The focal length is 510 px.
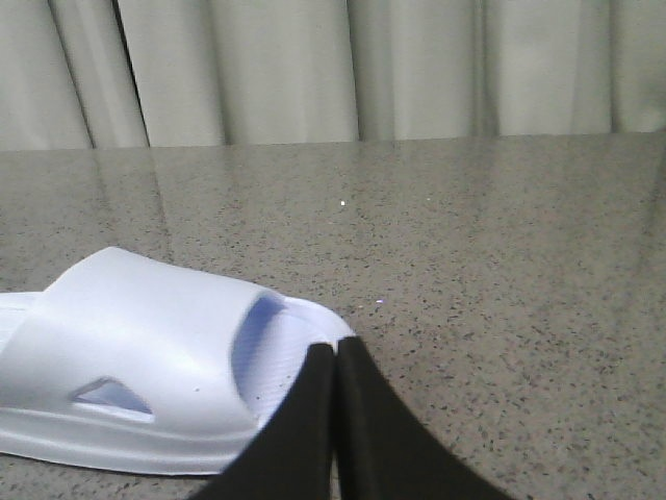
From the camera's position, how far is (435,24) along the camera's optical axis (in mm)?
559

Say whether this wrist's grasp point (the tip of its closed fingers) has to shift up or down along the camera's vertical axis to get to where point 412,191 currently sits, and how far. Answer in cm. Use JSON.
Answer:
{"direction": "up", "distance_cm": 7.4}

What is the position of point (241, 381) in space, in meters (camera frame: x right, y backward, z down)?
(-0.037, -0.197, 0.055)

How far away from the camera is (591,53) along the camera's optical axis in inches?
22.10

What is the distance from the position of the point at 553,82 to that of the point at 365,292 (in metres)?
0.41

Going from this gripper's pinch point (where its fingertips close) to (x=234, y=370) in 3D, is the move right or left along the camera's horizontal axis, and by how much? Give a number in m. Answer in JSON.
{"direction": "left", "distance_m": 0.039}

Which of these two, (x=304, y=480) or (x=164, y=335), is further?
(x=164, y=335)

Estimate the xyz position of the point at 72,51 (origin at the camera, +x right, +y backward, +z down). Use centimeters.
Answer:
(-31.5, -61.1, -22.3)

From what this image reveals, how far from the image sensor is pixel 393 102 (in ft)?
1.99

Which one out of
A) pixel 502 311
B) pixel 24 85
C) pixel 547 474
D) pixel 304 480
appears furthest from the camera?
pixel 24 85

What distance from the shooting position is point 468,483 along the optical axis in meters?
0.06

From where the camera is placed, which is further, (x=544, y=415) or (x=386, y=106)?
(x=386, y=106)

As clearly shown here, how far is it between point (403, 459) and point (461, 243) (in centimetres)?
29.6

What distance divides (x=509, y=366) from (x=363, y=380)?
166 mm

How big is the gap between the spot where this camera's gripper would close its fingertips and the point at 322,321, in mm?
119

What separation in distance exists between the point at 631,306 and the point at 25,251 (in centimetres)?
40.2

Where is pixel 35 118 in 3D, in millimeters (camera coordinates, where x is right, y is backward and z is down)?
(-373, -636, -150)

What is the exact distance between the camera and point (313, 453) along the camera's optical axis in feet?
0.23

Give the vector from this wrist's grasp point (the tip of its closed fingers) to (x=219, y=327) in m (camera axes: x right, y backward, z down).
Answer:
(-0.047, -0.085, 0.003)

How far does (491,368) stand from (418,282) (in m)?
0.08

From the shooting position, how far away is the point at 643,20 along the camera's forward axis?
550 mm

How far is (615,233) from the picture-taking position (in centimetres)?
35.4

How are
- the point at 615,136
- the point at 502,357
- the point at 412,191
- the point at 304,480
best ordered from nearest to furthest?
the point at 304,480, the point at 502,357, the point at 412,191, the point at 615,136

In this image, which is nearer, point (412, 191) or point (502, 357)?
point (502, 357)

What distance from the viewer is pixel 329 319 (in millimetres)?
233

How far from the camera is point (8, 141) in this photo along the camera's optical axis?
65.9 centimetres

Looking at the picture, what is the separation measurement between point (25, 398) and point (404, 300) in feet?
0.61
